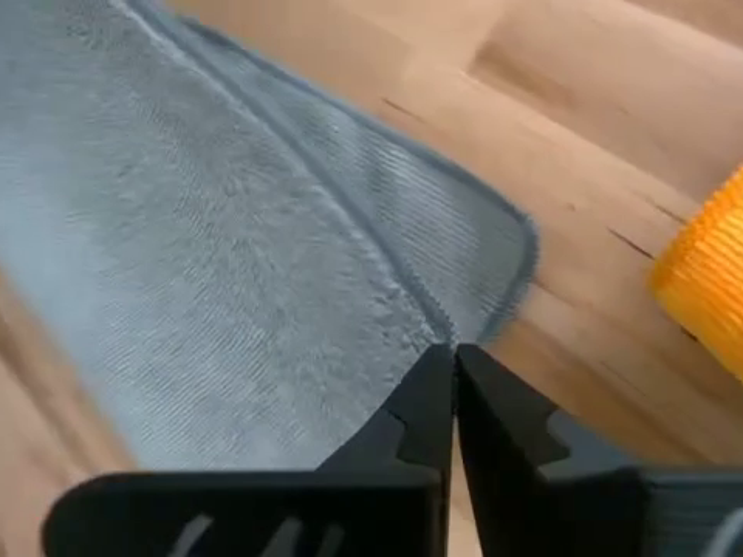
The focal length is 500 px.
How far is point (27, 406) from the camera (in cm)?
23.1
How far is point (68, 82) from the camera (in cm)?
24.4
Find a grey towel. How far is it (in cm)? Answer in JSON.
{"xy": [243, 248], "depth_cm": 19.6}
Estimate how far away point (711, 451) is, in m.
0.14
